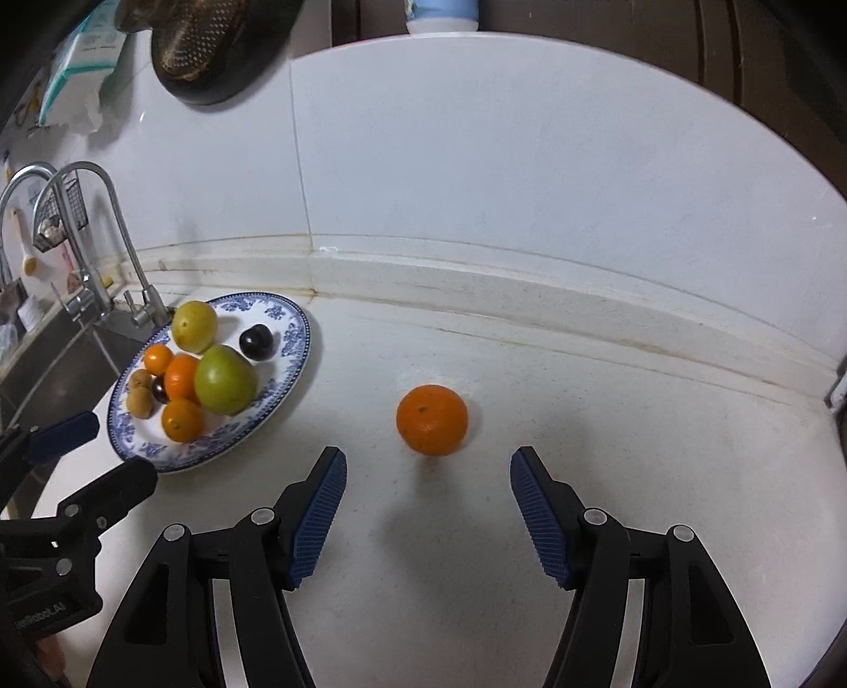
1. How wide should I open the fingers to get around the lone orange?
0.041 meters
